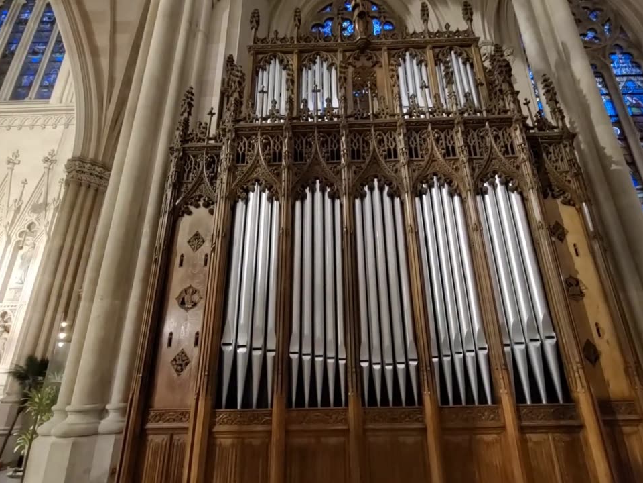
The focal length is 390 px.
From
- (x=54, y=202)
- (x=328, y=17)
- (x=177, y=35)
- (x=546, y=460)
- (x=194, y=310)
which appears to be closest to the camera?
(x=546, y=460)

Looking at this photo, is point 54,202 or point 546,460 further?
point 54,202

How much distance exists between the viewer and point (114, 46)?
11.0 m

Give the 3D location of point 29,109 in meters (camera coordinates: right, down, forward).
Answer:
(-10.88, -4.91, 15.00)

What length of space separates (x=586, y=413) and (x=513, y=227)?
1.93 metres

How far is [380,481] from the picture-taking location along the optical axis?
351cm

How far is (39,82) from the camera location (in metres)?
15.9

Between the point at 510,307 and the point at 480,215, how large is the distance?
43.0 inches

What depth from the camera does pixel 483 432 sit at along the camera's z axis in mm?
3596

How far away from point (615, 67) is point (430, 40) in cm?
934

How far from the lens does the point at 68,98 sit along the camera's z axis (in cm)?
1500

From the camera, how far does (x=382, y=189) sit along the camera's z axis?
15.6 ft

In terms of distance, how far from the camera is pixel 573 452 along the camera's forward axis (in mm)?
3510

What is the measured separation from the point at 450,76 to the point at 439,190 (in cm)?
178

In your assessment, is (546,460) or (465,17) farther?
(465,17)

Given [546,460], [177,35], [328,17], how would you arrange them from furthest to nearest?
[328,17] > [177,35] > [546,460]

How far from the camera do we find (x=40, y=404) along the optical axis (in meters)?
7.80

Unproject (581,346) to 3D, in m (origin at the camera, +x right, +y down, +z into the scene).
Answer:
(2.60, 1.05, 3.85)

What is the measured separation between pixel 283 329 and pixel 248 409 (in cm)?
82

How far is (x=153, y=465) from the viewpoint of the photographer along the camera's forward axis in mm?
3720

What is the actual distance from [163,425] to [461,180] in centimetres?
413

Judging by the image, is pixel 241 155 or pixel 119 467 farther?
pixel 241 155

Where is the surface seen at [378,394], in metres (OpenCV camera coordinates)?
(0.55, 1.47, 3.79)
